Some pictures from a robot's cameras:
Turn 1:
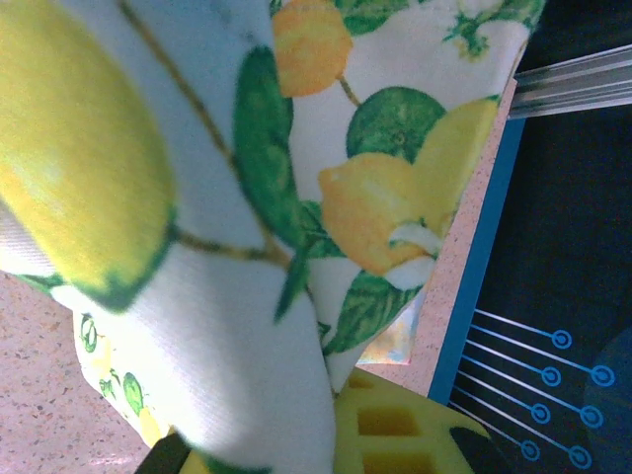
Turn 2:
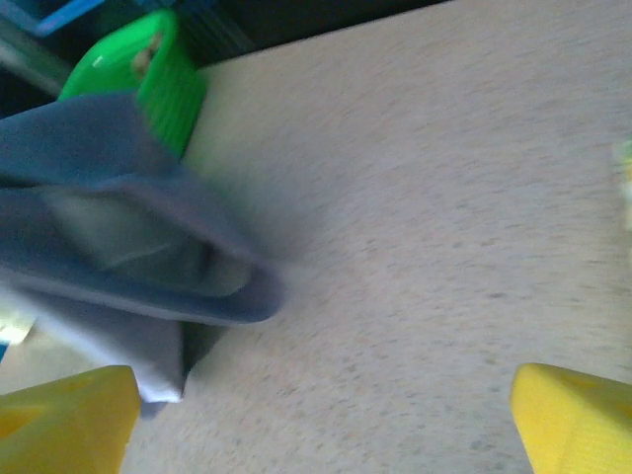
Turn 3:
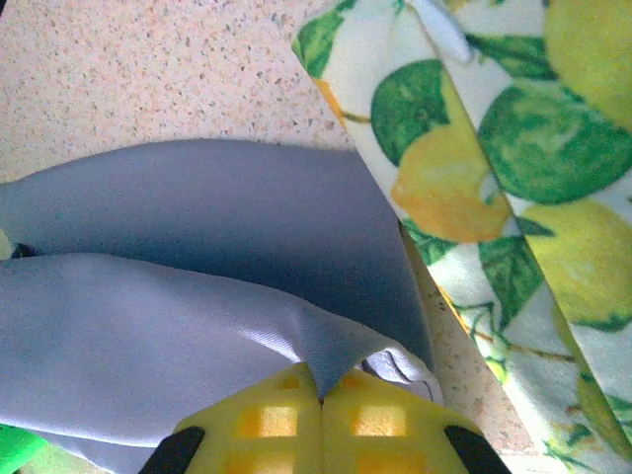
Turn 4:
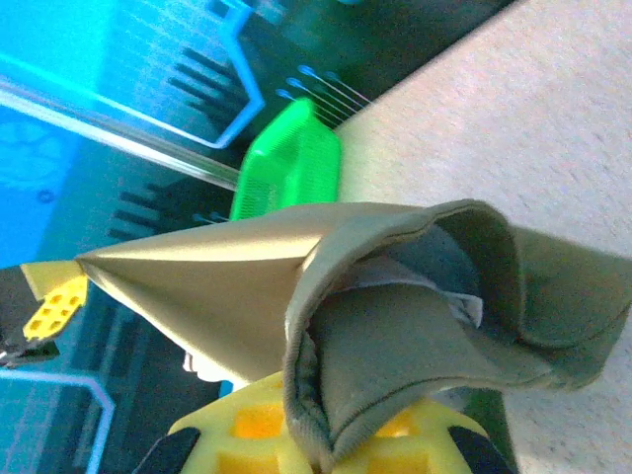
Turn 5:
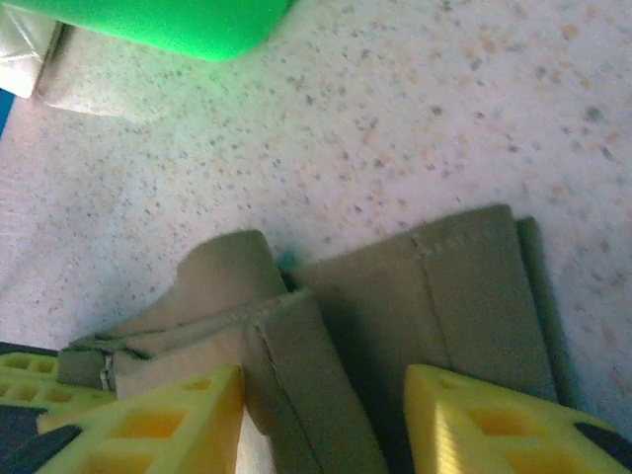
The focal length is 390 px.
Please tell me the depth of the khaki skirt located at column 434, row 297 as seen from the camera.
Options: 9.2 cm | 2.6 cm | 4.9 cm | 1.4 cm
9.2 cm
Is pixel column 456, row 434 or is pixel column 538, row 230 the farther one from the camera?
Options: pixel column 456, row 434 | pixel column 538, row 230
pixel column 538, row 230
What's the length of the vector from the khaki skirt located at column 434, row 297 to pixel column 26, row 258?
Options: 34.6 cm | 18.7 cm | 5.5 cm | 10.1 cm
34.6 cm
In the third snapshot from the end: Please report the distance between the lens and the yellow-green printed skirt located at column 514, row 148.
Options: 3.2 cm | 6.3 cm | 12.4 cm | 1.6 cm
6.3 cm
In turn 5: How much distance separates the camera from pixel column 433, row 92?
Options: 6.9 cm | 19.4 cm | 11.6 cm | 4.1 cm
11.6 cm
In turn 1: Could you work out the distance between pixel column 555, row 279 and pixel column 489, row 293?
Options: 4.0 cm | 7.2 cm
7.2 cm
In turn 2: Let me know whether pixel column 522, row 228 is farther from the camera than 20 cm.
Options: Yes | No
Yes
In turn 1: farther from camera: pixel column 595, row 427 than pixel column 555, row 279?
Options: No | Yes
No
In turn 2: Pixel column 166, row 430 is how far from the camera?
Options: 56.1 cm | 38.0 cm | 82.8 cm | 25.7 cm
38.0 cm
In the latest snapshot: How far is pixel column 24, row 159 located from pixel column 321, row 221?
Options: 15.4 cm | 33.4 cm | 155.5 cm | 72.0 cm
33.4 cm
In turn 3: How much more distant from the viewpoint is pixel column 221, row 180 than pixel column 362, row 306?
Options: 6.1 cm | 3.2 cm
3.2 cm
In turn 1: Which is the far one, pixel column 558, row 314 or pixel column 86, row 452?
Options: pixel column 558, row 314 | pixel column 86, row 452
pixel column 558, row 314
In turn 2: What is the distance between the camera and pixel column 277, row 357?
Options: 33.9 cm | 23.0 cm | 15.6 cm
33.9 cm
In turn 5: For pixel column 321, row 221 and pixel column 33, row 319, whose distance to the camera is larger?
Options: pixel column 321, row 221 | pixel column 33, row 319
pixel column 33, row 319
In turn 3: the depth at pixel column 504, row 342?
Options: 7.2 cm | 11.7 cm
7.2 cm
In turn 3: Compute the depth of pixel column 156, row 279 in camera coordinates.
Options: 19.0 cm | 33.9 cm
19.0 cm
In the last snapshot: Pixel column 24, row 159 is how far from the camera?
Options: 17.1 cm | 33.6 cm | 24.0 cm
33.6 cm
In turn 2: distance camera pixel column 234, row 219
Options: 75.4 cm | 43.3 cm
43.3 cm
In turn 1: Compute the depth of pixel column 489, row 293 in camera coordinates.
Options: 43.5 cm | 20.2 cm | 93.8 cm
43.5 cm
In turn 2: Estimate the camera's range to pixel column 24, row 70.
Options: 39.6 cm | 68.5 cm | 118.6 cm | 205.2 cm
68.5 cm
